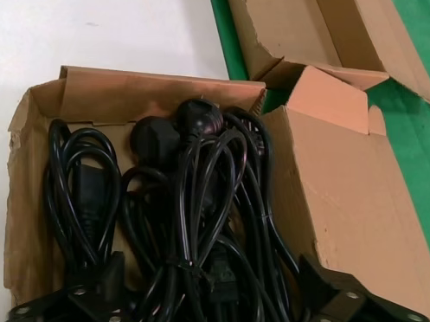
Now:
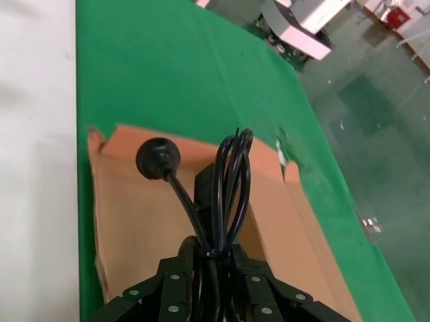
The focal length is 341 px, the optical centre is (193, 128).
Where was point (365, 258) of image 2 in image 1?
out of view
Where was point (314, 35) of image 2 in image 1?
out of view
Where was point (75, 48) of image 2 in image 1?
out of view
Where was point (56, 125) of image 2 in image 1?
out of view
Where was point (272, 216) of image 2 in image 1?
out of view
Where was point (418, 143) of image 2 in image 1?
out of view
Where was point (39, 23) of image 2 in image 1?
out of view
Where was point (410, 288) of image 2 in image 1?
out of view
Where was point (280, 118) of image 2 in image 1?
out of view
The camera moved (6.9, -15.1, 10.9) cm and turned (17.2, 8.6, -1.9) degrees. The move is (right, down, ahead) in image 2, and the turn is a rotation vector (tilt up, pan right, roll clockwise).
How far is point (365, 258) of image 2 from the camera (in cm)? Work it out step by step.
Same point in image 1: out of view, so can't triangulate
Depth by eye ≈ 60.5 cm
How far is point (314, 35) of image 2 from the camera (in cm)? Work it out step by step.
Same point in image 1: out of view, so can't triangulate
Depth by eye ≈ 297.0 cm
